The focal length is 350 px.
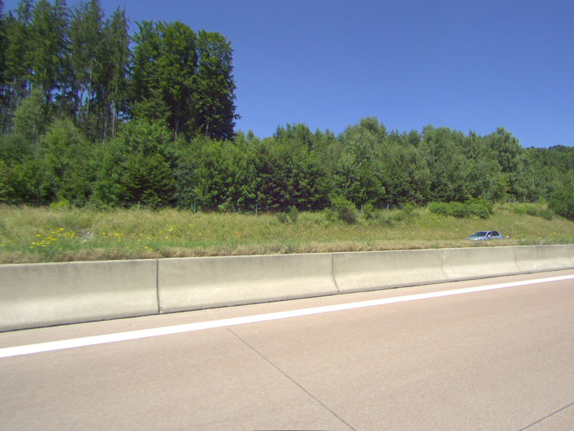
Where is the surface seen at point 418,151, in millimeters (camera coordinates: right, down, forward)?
(24455, -11426, 65392)

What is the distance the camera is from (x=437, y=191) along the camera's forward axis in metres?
64.1

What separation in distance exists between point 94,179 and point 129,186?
449 centimetres

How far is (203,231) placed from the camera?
2912 centimetres

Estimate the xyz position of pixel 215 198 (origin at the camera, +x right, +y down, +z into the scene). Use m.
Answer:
(-7.96, -1.79, 39.45)

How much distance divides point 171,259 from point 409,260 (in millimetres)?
5648

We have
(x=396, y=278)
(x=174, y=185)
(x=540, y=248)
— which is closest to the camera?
(x=396, y=278)

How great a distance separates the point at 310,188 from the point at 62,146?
90.0 feet

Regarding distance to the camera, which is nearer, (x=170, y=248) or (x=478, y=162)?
(x=170, y=248)

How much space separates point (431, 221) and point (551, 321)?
4334 cm

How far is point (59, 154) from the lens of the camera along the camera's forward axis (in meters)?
35.7

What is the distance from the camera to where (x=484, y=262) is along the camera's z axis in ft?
33.3

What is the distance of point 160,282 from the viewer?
5800mm

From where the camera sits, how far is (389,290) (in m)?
7.44

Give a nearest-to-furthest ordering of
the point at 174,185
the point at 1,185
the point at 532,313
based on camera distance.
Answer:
the point at 532,313 → the point at 1,185 → the point at 174,185

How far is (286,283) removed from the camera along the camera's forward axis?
687 centimetres

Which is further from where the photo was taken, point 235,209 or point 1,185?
point 235,209

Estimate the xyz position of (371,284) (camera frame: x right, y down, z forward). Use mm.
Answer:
(1860, 1462, 7739)

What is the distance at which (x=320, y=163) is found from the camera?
5474cm

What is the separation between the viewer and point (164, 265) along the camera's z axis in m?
5.79

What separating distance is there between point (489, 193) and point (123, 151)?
2387 inches

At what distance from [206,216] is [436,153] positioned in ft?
177

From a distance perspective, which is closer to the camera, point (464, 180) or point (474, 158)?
point (464, 180)
